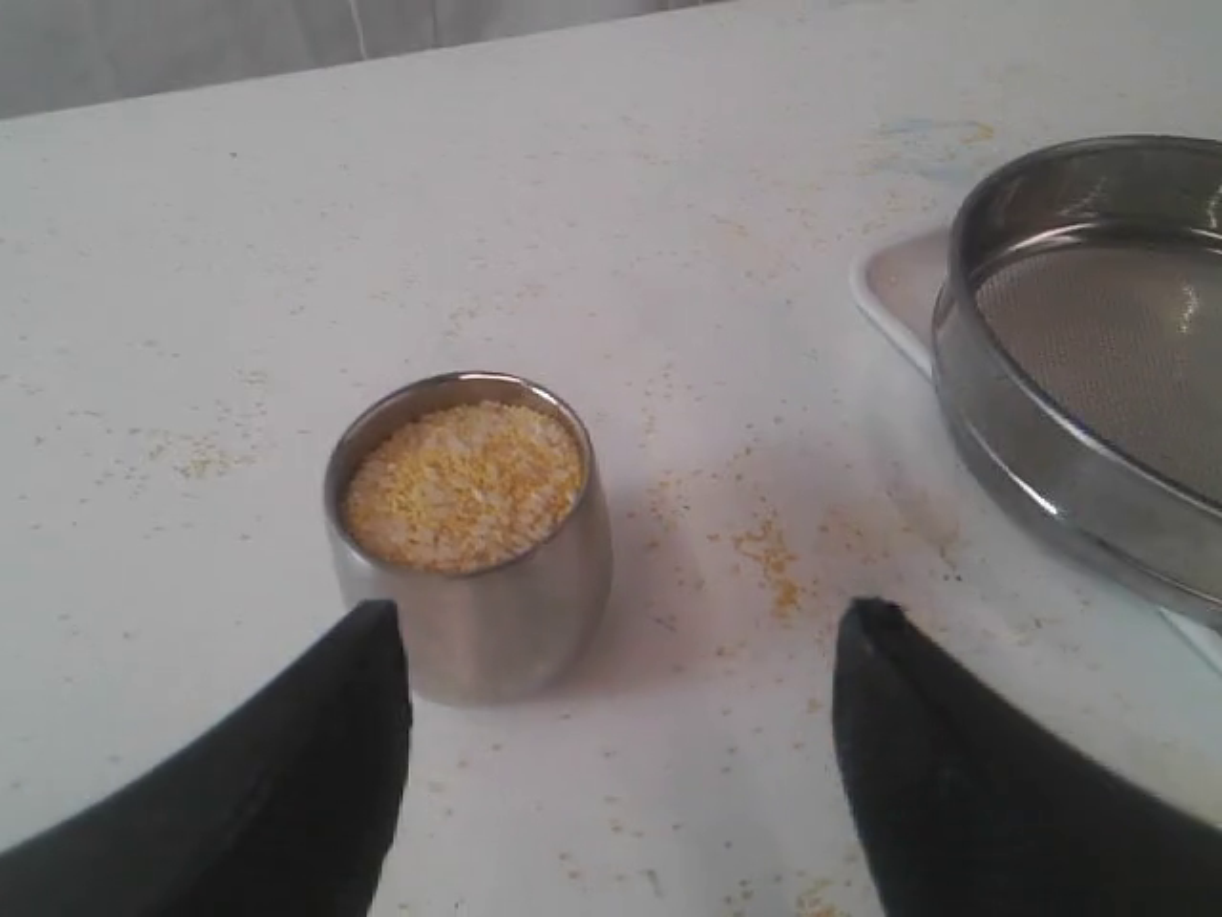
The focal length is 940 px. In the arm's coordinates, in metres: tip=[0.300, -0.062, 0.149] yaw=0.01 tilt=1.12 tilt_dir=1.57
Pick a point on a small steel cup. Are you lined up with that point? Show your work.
Small steel cup: at (480, 612)
Where the gripper would land, going straight down: below the picture
Gap right in the picture ≈ -0.030 m
Gap up in the picture ≈ 0.062 m
Picture right, in the arm's axes = (cos(yaw), sin(yaw)) = (cos(0.01), sin(0.01)) = (1.000, 0.010)
Picture up, in the arm's axes = (-sin(yaw), cos(yaw)) = (-0.010, 1.000)
Move = gap right · picture right + gap up · picture up = -0.030 · (1.000, 0.010) + 0.062 · (-0.010, 1.000) = (-0.031, 0.062) m
Goal = tip + move = (0.300, -0.062) + (-0.031, 0.062) = (0.269, 0.000) m
Length of the move = √((-0.031)² + 0.062²) = 0.069 m
Lined up (within 0.02 m)? 0.069 ≥ 0.02, so no
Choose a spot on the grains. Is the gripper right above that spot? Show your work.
Grains: at (463, 484)
Where the gripper would land, going straight down: below the picture
Gap right in the picture ≈ -0.036 m
Gap up in the picture ≈ 0.091 m
Picture right, in the arm's axes = (cos(yaw), sin(yaw)) = (cos(0.01), sin(0.01)) = (1.000, 0.010)
Picture up, in the arm's axes = (-sin(yaw), cos(yaw)) = (-0.010, 1.000)
Move = gap right · picture right + gap up · picture up = -0.036 · (1.000, 0.010) + 0.091 · (-0.010, 1.000) = (-0.037, 0.091) m
Goal = tip + move = (0.300, -0.062) + (-0.037, 0.091) = (0.263, 0.029) m
Length of the move = √((-0.037)² + 0.091²) = 0.098 m
Lined up (within 0.02 m)? 0.098 ≥ 0.02, so no
